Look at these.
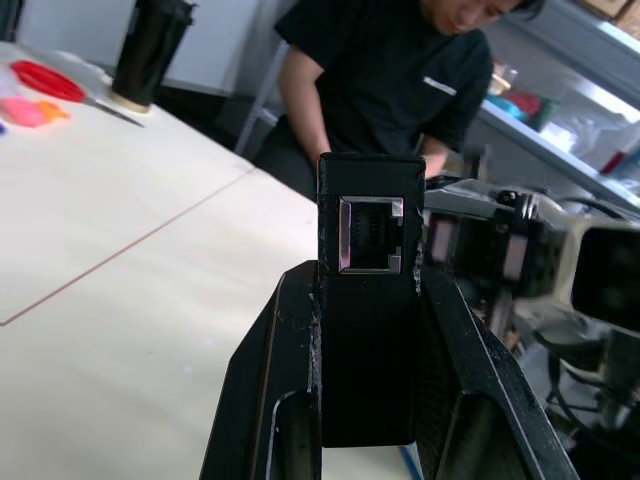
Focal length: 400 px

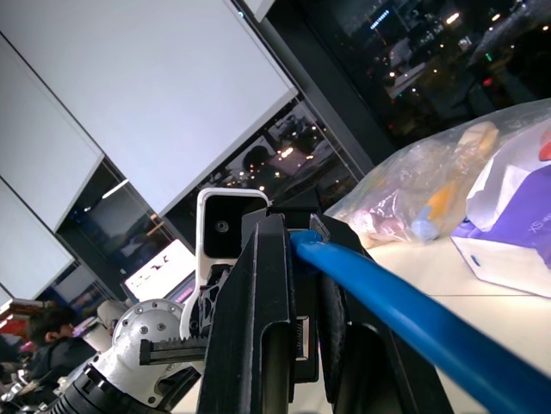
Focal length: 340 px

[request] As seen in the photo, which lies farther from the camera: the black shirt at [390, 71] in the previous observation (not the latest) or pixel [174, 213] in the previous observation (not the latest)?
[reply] The black shirt at [390, 71] in the previous observation (not the latest)
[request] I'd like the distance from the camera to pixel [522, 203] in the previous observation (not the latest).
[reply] 6.8 inches
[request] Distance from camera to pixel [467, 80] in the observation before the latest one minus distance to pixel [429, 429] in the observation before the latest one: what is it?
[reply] 35.0 inches
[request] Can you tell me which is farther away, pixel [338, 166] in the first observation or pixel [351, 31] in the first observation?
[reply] Pixel [351, 31] in the first observation
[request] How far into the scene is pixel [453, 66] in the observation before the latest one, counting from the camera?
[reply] 36.6 inches
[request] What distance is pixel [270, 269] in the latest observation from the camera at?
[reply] 2.6 inches
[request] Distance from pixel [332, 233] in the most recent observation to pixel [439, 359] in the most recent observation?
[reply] 1.6 inches
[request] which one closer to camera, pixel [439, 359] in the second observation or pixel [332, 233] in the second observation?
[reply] Pixel [439, 359] in the second observation
